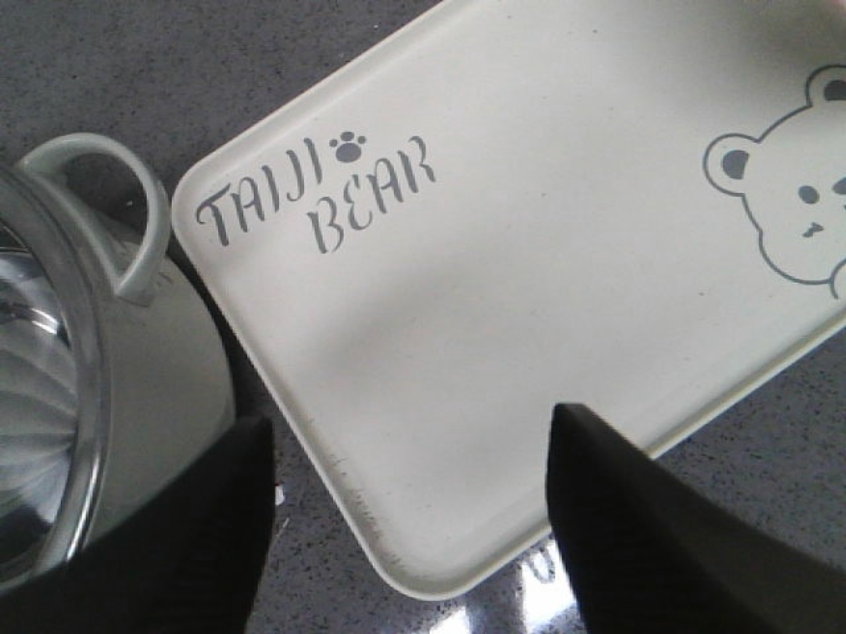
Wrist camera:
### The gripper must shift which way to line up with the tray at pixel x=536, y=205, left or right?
My answer: right.

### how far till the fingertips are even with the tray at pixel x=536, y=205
Estimated 0.248 metres.

